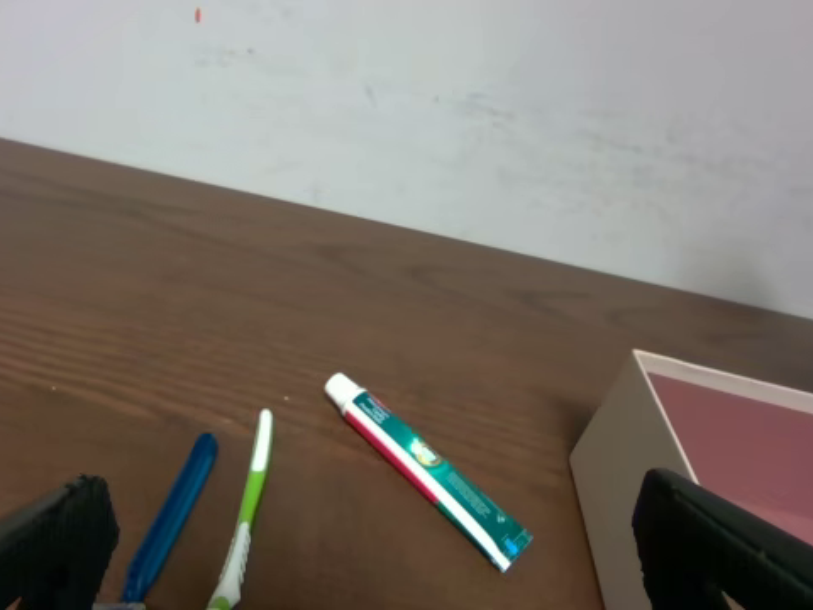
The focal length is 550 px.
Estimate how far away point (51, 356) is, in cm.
33.9
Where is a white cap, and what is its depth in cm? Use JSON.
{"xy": [341, 388], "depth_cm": 34.2}
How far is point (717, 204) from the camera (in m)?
0.574
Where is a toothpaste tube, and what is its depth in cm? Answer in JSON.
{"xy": [490, 527], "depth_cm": 28.6}
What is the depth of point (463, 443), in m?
0.350
